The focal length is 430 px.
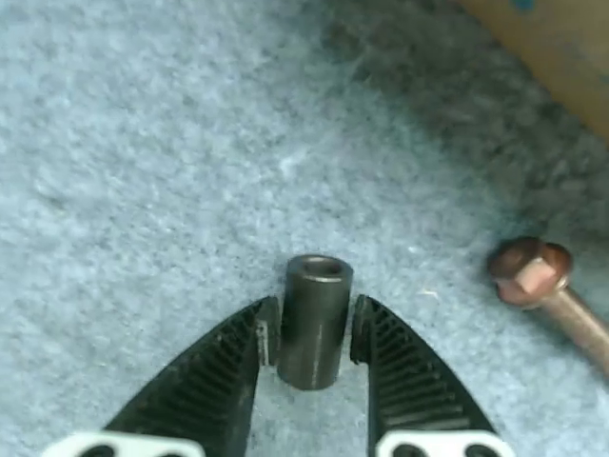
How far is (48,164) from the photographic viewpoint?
0.116 metres

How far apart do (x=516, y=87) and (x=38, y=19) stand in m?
0.120

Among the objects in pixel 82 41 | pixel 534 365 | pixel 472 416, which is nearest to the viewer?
pixel 472 416

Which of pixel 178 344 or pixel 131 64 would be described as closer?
pixel 131 64

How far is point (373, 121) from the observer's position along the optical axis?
0.110 m

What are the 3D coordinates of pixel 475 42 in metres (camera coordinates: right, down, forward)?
(0.039, -0.045, 0.104)

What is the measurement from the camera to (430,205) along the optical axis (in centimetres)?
11.6

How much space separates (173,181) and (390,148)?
2.32 inches

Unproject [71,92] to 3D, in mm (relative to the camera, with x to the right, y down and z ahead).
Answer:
(-63, -35, 111)

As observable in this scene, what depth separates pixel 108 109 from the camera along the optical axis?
0.112 metres

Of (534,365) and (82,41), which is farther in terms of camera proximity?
(534,365)

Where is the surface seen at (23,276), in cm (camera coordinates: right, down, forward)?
(-8.6, 1.4, 12.7)

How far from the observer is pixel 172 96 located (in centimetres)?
11.0

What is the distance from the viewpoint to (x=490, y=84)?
0.350ft

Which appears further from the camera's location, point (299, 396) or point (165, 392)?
point (299, 396)

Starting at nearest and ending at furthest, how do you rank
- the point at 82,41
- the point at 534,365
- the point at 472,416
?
1. the point at 472,416
2. the point at 82,41
3. the point at 534,365

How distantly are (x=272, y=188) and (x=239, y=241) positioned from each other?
0.018 meters

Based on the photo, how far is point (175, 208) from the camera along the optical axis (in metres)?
0.119

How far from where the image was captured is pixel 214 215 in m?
0.119

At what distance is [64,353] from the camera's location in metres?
0.134

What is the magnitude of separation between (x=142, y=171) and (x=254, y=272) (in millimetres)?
41

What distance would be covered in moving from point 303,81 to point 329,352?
71mm

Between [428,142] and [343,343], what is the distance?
5.9 cm
